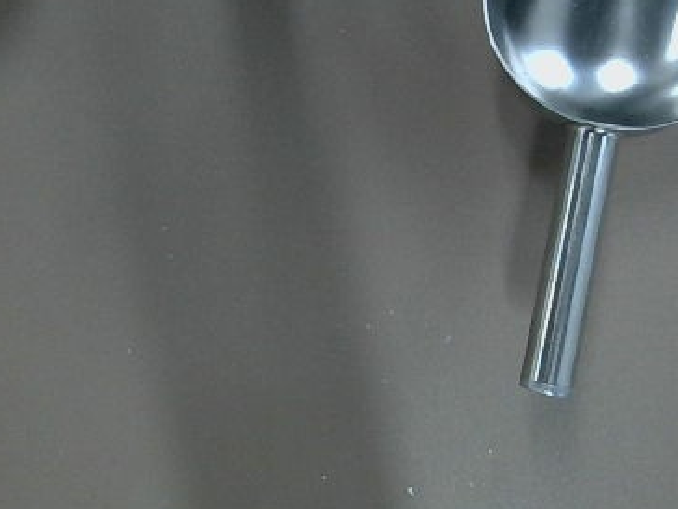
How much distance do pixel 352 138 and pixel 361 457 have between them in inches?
5.21

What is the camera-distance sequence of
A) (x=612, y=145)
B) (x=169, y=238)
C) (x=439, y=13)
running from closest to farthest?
(x=612, y=145) < (x=439, y=13) < (x=169, y=238)

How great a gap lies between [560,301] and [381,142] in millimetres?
102

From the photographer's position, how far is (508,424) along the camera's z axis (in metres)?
0.351

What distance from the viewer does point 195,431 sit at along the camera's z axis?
1.216 feet

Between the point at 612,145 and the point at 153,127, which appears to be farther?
the point at 153,127

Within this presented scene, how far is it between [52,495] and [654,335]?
0.859ft

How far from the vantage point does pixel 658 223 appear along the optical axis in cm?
33.5

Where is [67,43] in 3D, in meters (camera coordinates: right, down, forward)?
(-0.113, -0.088, 0.363)

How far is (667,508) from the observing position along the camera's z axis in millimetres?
344

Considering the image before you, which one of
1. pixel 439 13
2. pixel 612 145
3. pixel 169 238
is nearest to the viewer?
pixel 612 145

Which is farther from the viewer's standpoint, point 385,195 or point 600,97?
point 385,195

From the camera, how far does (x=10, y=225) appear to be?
0.374 m

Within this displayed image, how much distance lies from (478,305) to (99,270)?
0.523ft

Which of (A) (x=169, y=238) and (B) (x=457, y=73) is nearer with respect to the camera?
(B) (x=457, y=73)

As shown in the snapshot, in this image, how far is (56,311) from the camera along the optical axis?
375 mm

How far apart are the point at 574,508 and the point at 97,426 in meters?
0.202

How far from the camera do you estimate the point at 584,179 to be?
0.960 feet

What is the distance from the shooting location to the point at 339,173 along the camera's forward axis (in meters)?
0.352

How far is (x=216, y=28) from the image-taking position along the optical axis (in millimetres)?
354

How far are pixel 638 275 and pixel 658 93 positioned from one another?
0.077 metres

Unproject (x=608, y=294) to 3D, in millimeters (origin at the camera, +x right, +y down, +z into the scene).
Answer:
(108, 16, 340)

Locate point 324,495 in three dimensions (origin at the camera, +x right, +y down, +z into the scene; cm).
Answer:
(-0.6, 10.0, 36.5)
